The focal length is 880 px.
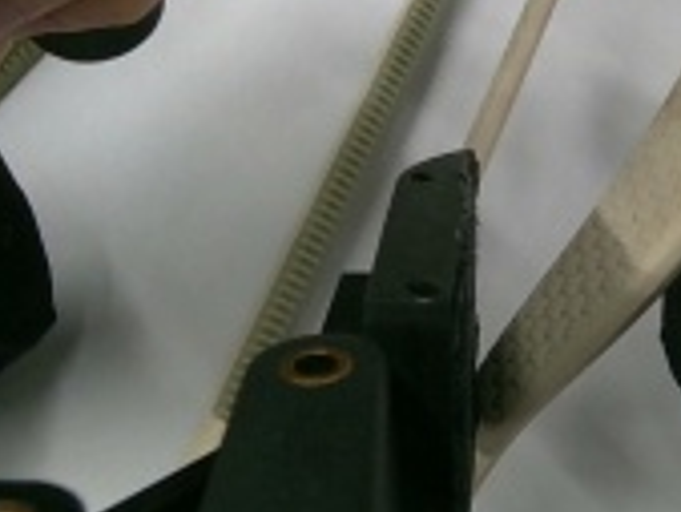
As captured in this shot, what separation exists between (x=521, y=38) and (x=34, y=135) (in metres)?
0.174

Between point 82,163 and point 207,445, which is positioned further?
point 82,163

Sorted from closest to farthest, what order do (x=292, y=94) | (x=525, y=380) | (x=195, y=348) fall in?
(x=525, y=380) < (x=195, y=348) < (x=292, y=94)

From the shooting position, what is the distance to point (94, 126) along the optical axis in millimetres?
267

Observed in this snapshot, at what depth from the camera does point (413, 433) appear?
78mm

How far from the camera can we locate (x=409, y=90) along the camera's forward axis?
183 millimetres

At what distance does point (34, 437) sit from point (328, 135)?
0.309 feet

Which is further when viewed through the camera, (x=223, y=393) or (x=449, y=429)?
(x=223, y=393)

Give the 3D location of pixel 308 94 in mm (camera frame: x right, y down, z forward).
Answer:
(-7, -39, 212)

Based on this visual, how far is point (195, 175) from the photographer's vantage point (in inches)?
8.86

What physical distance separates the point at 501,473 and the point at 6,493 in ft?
0.280

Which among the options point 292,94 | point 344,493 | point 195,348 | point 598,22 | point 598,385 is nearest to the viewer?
point 344,493

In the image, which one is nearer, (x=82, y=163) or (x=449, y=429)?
(x=449, y=429)

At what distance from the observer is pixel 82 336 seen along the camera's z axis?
222mm

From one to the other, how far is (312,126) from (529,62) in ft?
0.185

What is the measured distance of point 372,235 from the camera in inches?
6.86

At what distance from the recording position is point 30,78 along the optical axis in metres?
0.310

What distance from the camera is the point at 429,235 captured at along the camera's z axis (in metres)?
0.086

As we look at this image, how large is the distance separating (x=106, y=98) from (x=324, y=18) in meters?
0.082

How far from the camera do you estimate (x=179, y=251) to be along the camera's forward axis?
21.4 cm

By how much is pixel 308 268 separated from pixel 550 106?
5.8cm

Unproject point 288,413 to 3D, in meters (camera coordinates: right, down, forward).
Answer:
(-0.003, 0.012, 0.068)

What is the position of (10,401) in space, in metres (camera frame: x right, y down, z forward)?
(-0.076, 0.033, 0.227)
